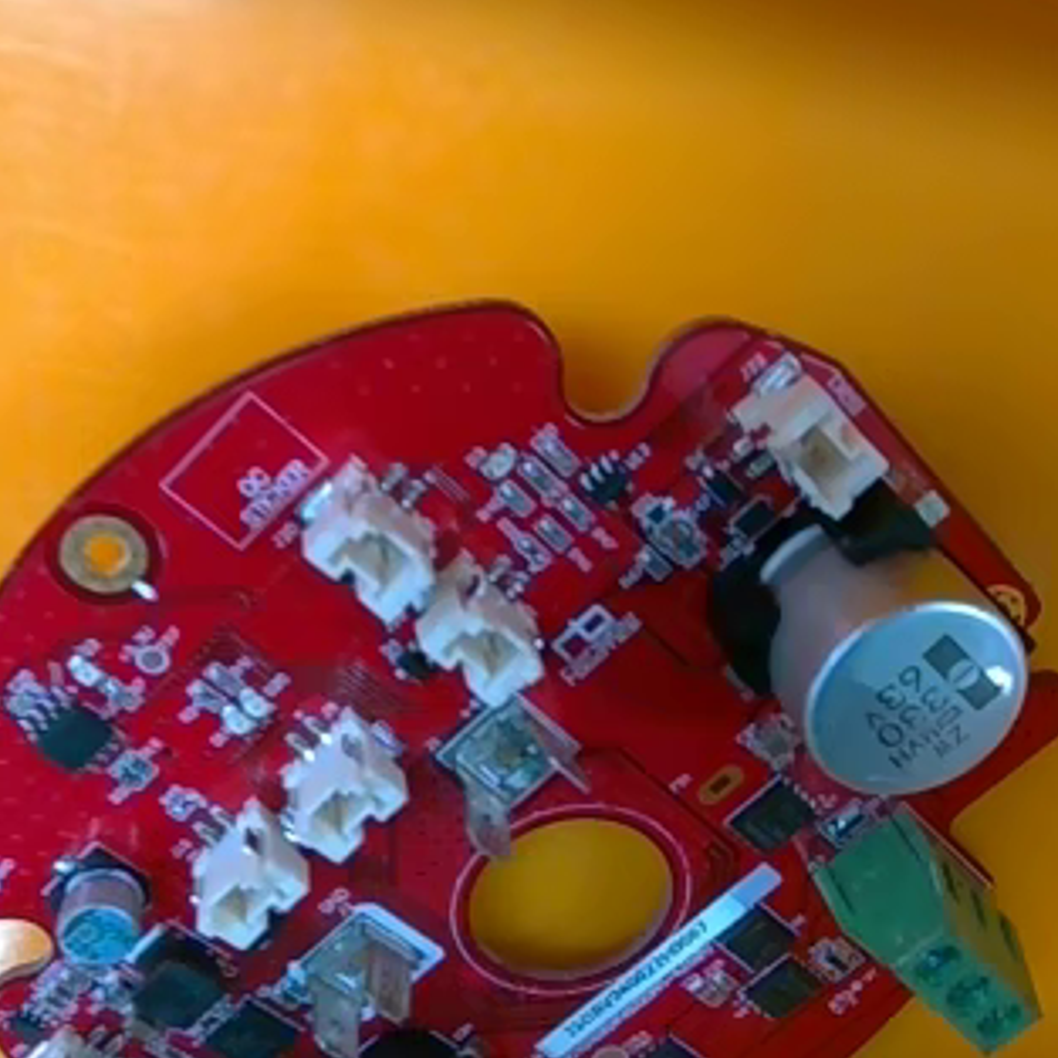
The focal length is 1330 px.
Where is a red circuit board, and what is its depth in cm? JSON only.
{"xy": [478, 427], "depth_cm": 9.3}
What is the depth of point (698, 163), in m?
0.099
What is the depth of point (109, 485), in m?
0.091
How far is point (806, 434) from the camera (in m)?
0.092
